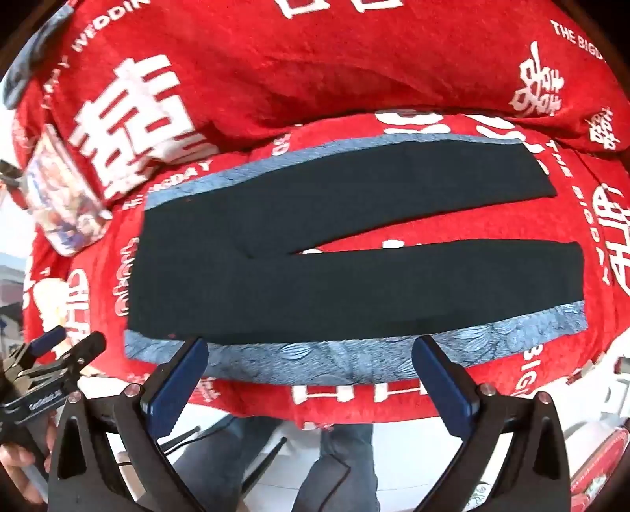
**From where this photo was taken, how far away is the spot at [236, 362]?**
31.5 centimetres

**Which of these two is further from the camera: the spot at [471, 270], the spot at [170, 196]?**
the spot at [170, 196]

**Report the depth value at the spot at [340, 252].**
31.4 centimetres

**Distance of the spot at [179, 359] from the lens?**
9.1 centimetres

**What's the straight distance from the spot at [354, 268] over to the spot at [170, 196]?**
40.6 centimetres

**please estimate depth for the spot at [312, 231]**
33.2 centimetres

